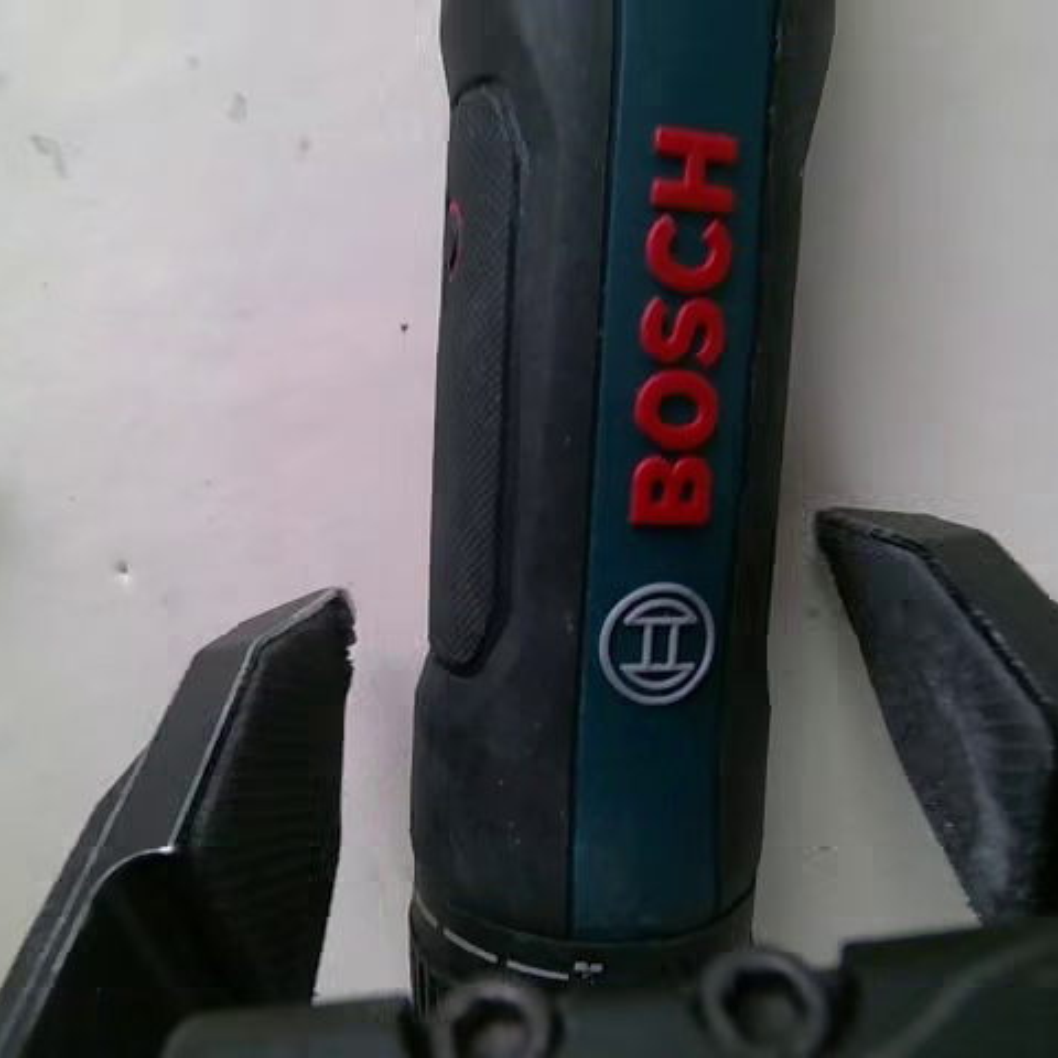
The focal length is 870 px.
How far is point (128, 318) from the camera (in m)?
0.12
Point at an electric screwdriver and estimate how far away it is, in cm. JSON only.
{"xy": [624, 159], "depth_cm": 7.9}
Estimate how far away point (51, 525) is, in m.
0.12
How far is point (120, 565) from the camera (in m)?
0.12
